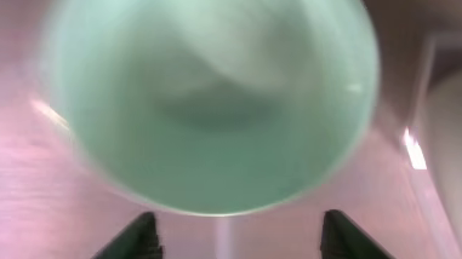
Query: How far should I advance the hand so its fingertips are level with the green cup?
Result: 11.0 cm
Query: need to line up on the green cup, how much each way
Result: 1.6 cm left, then 0.7 cm up
